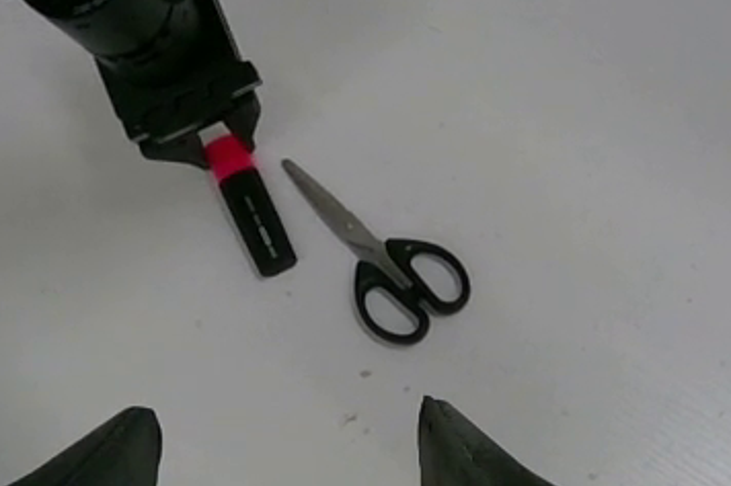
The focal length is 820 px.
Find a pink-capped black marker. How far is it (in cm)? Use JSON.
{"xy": [233, 165], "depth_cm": 50.1}
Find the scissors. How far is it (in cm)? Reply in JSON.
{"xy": [387, 273], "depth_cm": 46.9}
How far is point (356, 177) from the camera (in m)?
0.507
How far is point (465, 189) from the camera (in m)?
0.488
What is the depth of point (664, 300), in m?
0.433
